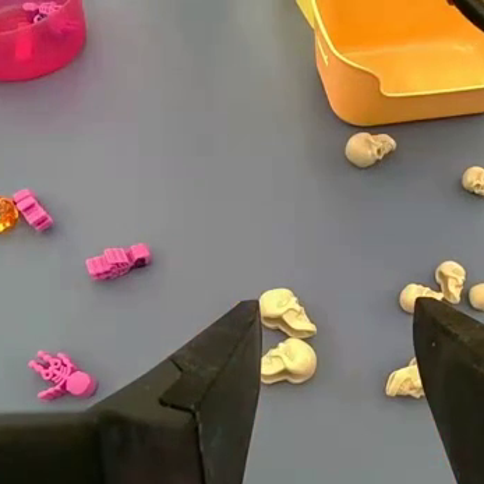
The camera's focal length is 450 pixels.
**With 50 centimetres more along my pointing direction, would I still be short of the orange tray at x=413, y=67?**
No

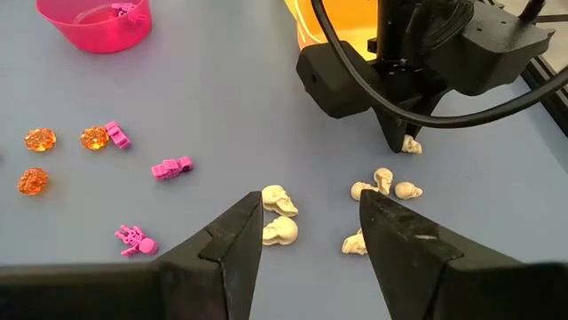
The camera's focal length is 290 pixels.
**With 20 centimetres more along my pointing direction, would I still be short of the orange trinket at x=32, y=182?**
No

